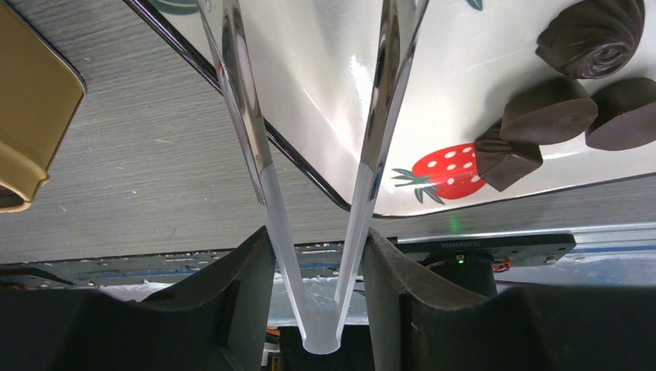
[request] Which side of the frame, left or right, holds the printed strawberry @ (442, 175)?
[reply] right
[request] If the goal is to get the printed strawberry @ (442, 175) farther from the photo's vertical midline, should I tap its right or left side?
[reply] left
